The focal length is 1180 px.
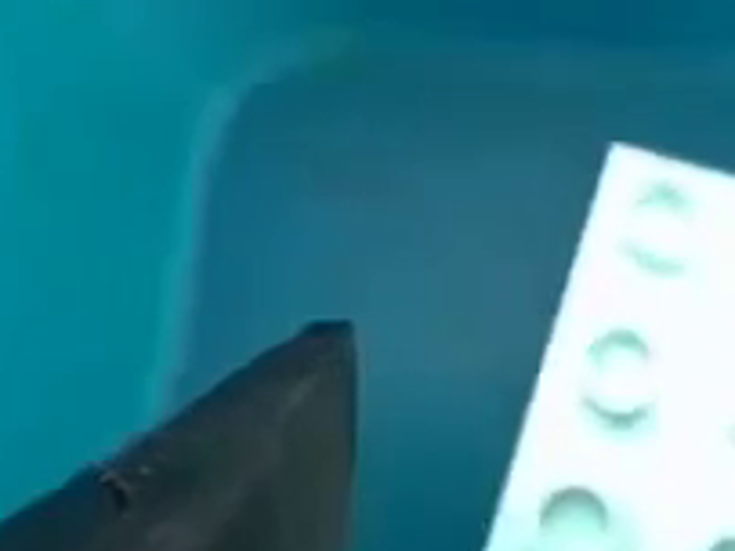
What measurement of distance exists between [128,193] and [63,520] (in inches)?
2.64

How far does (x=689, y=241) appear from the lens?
0.123 meters

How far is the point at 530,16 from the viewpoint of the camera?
13.8cm

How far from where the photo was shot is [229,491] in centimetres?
7.4

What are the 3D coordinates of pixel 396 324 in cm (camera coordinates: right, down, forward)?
(0.4, 0.5, 13.8)

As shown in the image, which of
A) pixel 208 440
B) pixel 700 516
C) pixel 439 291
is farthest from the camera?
pixel 439 291

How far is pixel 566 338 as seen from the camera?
0.123 m

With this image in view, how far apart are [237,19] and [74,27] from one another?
0.081 feet

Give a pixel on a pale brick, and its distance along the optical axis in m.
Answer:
(671, 480), 0.118 m

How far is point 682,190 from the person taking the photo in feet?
0.406

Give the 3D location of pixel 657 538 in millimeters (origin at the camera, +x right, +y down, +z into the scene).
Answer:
(29, 26, 117)

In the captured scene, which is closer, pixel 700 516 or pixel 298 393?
pixel 298 393

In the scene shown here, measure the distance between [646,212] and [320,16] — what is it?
46mm

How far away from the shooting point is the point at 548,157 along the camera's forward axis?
0.459ft

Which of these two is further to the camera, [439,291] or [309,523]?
[439,291]

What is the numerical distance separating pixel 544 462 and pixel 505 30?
2.07 inches

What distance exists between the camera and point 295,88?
14.6cm

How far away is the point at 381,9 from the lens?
0.458 feet
